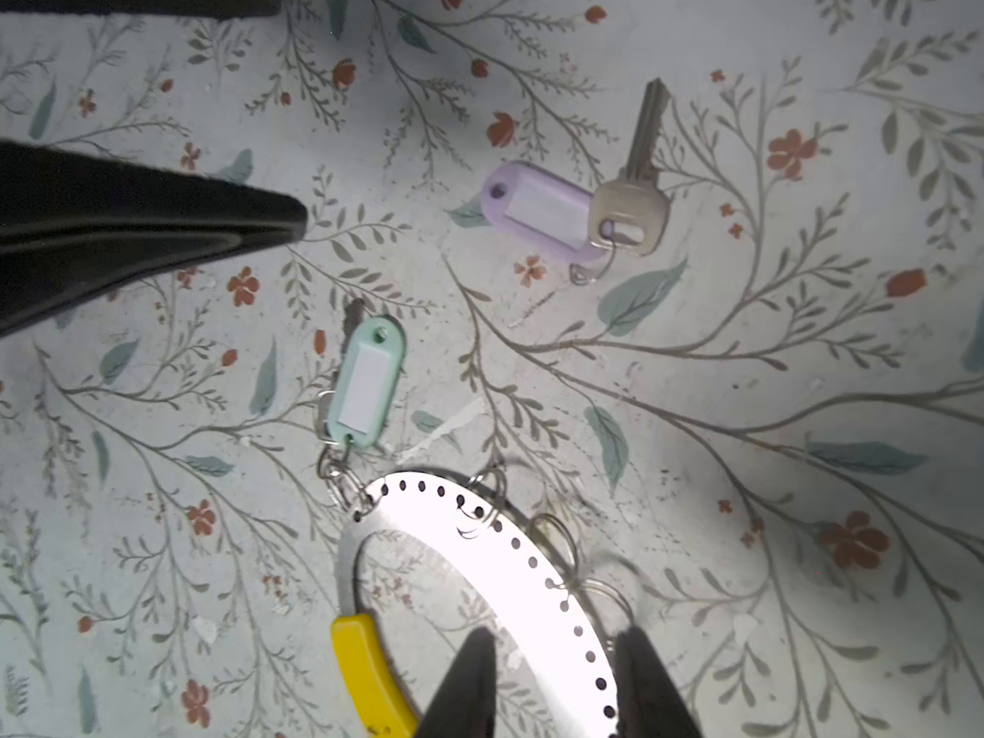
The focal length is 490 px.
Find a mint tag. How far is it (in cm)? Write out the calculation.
Location: (367, 384)
Edge pixels: (347, 446), (386, 315)
Apparent span = sqrt((386 - 347)**2 + (446 - 315)**2) = 137 px
Physical span ~ 4.9 cm
Distance from the camera = focal length * physical span / apparent span = 490 * 4.9 / 137 = 17.5 cm
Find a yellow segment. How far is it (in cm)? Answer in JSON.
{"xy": [370, 684], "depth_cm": 17.7}
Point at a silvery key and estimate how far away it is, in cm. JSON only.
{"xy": [632, 203], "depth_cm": 15.5}
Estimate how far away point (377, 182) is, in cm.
19.0
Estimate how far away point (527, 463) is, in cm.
16.7
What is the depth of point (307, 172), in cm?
20.2
